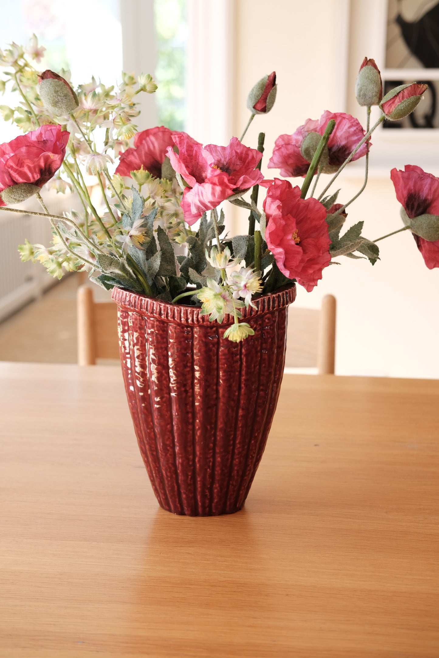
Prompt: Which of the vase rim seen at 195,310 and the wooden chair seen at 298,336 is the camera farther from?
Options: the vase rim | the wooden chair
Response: the wooden chair

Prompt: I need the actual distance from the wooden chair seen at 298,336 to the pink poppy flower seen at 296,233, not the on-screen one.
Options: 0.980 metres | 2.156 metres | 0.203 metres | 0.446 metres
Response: 0.980 metres

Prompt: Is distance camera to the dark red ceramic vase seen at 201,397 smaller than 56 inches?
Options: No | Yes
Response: Yes

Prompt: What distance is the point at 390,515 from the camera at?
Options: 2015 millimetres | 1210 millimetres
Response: 1210 millimetres

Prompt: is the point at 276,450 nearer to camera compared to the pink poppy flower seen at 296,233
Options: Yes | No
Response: No

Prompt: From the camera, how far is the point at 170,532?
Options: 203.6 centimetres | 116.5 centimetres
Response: 116.5 centimetres

